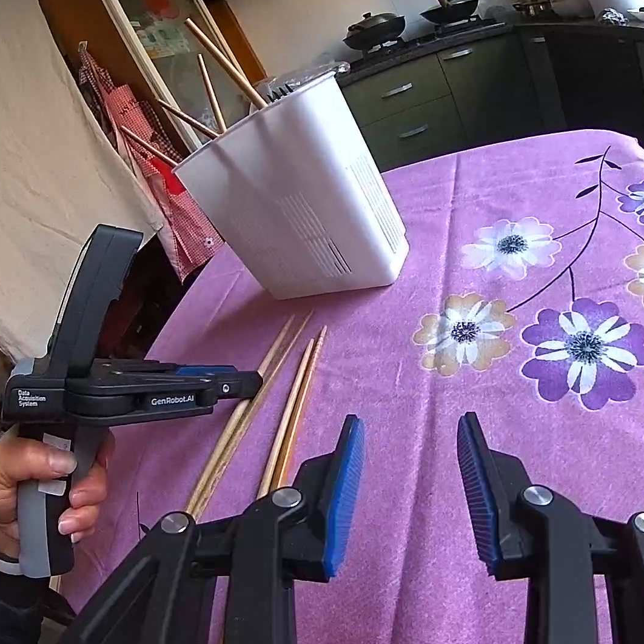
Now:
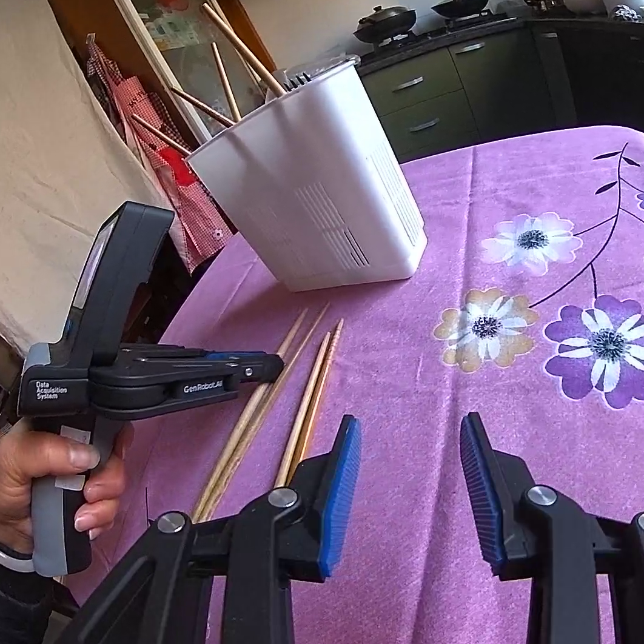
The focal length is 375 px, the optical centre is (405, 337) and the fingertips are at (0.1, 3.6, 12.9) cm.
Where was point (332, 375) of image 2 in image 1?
[315, 382]
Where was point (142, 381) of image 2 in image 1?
[113, 391]
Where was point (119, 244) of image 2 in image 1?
[91, 265]
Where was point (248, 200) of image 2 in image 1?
[234, 210]
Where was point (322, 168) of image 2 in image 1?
[303, 179]
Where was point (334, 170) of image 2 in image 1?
[314, 180]
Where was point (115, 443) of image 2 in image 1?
[99, 451]
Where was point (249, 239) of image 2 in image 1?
[235, 248]
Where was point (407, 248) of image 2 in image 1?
[388, 256]
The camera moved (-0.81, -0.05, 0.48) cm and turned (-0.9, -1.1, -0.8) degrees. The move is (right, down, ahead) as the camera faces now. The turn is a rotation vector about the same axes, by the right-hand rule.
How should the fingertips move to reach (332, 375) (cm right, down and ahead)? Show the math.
Match in image 1: (315, 382)
Lens distortion: too large to triangulate
Depth ≈ 24.1 cm
Right of the camera = (x - centre x) * depth / focal length = (332 - 405) * 24.1 / 375 = -4.7 cm
Down from the camera = (y - centre y) * depth / focal length = (375 - 337) * 24.1 / 375 = 2.4 cm
Offset = (right, down, depth) - fingertips = (-4.7, 2.4, 24.1) - (0.1, 3.6, 12.9) = (-4.8, -1.2, 11.2) cm
Would closing now pinch that exact spot? no
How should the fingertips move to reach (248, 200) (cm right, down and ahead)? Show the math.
Match in image 1: (234, 210)
Lens distortion: too large to triangulate
Depth ≈ 24.6 cm
Right of the camera ≈ -11.6 cm
Down from the camera ≈ -10.1 cm
Offset = (right, down, depth) - fingertips = (-11.6, -10.1, 24.6) - (0.1, 3.6, 12.9) = (-11.7, -13.7, 11.7) cm
Would closing now pinch that exact spot? no
